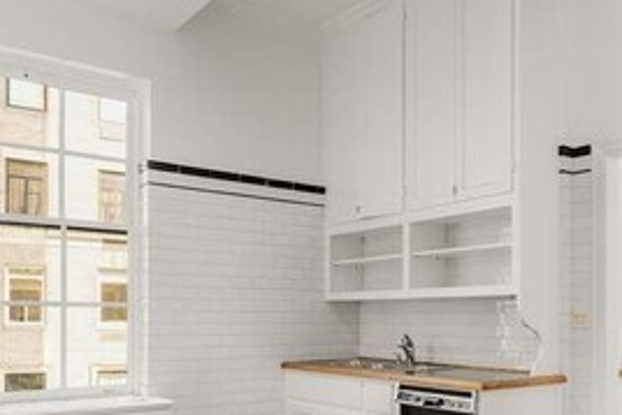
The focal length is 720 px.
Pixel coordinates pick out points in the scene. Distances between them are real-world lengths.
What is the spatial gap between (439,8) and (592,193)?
1.50 m

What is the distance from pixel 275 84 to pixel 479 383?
2.87 m

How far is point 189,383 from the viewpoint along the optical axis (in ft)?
15.7

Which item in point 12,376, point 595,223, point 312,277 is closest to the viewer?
point 595,223

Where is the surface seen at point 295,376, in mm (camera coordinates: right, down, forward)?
(-90, 1169, 4940)

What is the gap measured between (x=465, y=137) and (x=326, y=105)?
165 cm

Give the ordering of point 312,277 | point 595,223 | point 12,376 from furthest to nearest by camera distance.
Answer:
1. point 312,277
2. point 12,376
3. point 595,223

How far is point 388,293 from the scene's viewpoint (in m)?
4.66

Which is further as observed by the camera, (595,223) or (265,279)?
(265,279)

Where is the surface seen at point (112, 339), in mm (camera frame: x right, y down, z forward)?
(-1202, 852, 4771)

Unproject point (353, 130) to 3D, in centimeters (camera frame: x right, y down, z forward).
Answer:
(33, -52, 518)

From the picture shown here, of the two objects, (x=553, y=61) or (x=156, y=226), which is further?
(x=156, y=226)

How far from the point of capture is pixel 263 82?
17.6 feet

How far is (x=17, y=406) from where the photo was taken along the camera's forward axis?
4309mm

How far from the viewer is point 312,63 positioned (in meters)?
5.61

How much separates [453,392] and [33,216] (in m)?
2.71

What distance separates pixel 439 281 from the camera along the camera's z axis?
4683 mm

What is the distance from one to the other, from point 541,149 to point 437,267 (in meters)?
1.21

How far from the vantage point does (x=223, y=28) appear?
5.29 m

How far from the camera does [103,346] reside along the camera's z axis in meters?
4.74

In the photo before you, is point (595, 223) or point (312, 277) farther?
point (312, 277)

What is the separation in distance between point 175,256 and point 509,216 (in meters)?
2.14

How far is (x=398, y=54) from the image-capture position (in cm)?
480
